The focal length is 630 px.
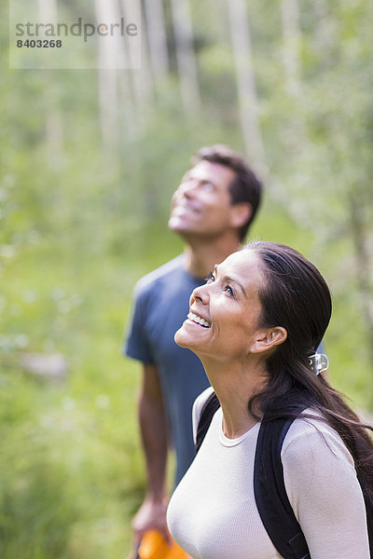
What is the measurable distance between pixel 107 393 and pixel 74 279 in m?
1.95

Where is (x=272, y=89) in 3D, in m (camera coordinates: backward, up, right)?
(-5.97, 1.80, 0.82)

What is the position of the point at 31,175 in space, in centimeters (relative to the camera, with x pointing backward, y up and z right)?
(-677, 112, -167)

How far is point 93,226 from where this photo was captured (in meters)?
6.90

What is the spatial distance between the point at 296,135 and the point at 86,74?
4.73m

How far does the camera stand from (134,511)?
4.05 m

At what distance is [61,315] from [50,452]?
0.99 m

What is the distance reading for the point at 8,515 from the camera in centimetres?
310

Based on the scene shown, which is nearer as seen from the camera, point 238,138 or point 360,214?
point 360,214

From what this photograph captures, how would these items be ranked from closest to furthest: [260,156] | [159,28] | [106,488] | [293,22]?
[106,488], [293,22], [260,156], [159,28]

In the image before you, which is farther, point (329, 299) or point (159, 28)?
point (159, 28)

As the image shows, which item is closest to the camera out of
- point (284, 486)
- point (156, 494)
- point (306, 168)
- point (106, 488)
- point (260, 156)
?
point (284, 486)

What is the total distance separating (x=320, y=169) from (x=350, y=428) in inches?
138

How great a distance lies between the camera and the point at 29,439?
3527 mm

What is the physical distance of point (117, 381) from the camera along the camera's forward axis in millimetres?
5637

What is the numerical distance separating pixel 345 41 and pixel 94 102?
6.50m

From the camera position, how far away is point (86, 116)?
9656 mm

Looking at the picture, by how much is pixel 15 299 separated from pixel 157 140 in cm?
641

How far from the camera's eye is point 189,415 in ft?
7.45

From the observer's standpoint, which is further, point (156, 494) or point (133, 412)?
point (133, 412)

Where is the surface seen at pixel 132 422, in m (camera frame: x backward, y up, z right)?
(-4.84, -1.10, -0.41)

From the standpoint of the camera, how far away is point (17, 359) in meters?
3.93

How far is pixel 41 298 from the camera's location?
6.06 metres
